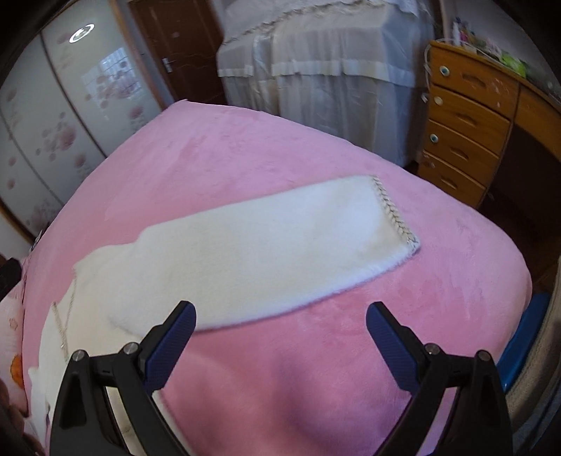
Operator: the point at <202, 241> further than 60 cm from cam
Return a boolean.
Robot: false
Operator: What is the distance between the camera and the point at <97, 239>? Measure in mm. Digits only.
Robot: 419
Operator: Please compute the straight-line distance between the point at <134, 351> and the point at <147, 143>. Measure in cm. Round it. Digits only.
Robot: 98
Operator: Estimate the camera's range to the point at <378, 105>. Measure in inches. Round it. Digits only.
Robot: 26
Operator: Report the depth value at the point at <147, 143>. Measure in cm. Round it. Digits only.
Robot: 74
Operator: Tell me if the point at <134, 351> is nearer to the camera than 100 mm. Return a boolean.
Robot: true
